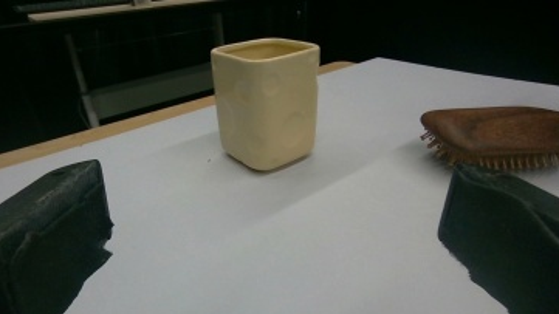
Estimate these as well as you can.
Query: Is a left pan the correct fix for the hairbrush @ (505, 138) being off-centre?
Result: No
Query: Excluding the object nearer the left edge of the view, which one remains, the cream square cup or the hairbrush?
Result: The hairbrush
